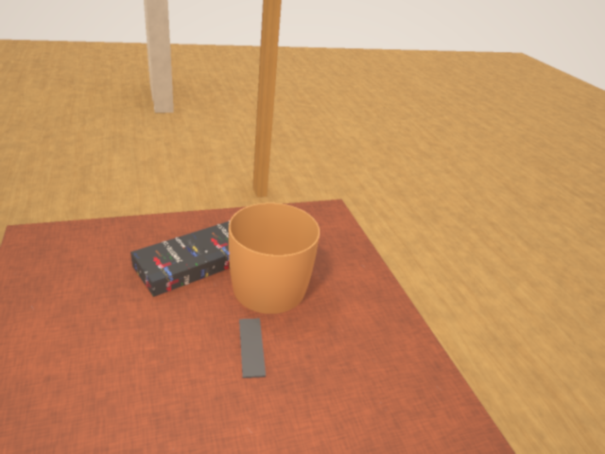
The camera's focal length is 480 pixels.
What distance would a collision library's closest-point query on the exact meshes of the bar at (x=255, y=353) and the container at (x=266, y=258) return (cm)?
1.4 centimeters
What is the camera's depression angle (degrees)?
35°
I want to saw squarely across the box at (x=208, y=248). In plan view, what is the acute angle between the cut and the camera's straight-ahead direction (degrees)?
37°
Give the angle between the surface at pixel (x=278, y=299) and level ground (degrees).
83°
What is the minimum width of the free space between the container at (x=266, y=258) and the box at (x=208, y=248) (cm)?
0.9 centimeters
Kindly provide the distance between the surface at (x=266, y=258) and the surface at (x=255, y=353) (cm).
12.7 centimeters
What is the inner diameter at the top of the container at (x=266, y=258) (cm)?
12.7 centimeters
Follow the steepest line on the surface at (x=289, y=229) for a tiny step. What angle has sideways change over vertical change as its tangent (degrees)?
2°
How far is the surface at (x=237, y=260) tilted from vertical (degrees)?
2°
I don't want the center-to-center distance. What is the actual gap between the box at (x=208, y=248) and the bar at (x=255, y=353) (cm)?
10.5 centimeters
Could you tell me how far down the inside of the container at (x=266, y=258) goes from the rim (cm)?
11.3 centimeters
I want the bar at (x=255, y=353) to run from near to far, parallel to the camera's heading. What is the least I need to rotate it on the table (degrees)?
13°
